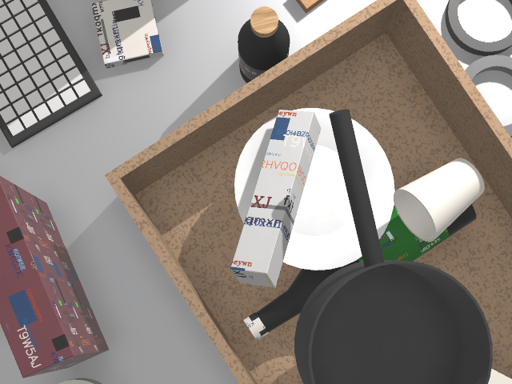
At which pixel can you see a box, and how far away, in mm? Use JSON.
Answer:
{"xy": [276, 198], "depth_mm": 1327}

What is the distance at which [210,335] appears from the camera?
4.297 feet

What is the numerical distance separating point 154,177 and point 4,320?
33.1cm

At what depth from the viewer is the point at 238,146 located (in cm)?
150.1

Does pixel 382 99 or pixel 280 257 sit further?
pixel 382 99

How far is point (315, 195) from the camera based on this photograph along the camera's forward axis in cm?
141.9

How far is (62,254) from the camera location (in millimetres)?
1437

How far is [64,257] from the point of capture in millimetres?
1438

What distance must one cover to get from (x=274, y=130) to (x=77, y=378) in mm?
387

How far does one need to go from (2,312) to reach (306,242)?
38.0cm

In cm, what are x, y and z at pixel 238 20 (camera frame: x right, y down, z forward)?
(-2.2, -21.7, 152.2)

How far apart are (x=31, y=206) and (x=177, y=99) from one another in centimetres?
25.9

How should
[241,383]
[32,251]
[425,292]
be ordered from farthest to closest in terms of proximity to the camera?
[425,292]
[241,383]
[32,251]

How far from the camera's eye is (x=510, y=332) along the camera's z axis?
1.476m

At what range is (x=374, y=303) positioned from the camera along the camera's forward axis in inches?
54.47

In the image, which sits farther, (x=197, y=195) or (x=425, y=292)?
(x=197, y=195)

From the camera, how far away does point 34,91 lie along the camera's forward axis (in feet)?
4.915

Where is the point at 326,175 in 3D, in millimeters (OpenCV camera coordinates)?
(84, -19, 1426)
